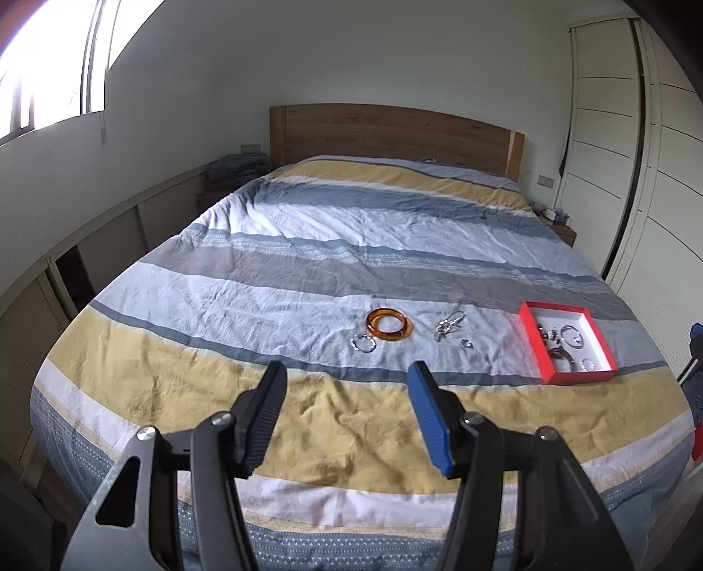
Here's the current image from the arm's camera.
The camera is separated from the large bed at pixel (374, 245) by 76.2 cm.
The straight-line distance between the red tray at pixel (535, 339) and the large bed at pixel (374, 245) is 49.8 cm.
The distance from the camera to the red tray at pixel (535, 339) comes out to 43.8 cm.
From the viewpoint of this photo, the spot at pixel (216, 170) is 160.3 cm away.
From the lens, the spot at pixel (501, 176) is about 149.1 cm away.
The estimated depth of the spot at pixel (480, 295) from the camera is 57.7 cm.
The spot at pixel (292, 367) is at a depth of 39.8 cm.
